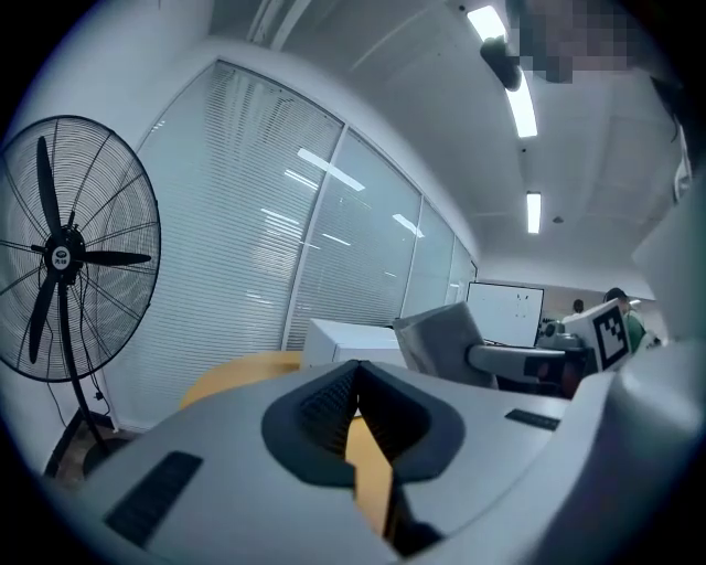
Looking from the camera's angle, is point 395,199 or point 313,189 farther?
point 395,199

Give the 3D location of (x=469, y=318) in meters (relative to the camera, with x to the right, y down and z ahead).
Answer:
(0.126, 0.040, 0.160)

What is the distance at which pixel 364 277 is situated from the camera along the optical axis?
4.194 feet

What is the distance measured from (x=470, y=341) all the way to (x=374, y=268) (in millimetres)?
1194

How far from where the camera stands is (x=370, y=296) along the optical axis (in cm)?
133.2

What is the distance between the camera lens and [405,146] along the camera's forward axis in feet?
4.895

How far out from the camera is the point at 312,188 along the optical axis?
3.118 ft

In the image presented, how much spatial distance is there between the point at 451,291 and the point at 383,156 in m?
2.174

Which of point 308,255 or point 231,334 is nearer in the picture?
point 231,334

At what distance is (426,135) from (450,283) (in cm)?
207.2

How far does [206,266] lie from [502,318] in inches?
146.09

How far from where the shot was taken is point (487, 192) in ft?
6.769

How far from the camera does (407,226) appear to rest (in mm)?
1566

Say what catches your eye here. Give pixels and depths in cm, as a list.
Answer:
- cloth (441, 342): 15.7 cm

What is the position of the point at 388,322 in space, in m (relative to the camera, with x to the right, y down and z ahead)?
(0.320, 0.383, 1.510)

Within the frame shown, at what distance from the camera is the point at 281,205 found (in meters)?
0.853

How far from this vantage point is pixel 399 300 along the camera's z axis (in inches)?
62.47

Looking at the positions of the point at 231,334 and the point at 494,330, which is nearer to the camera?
the point at 231,334
